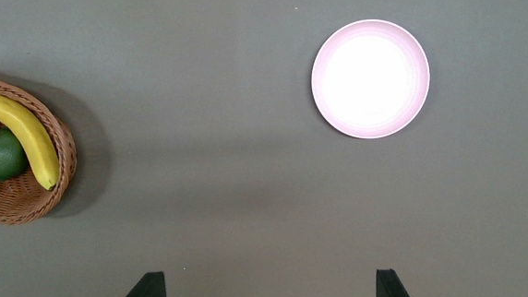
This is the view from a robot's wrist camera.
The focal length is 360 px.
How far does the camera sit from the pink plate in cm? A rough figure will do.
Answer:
approximately 61 centimeters
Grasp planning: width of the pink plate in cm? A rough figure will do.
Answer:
approximately 20 centimeters
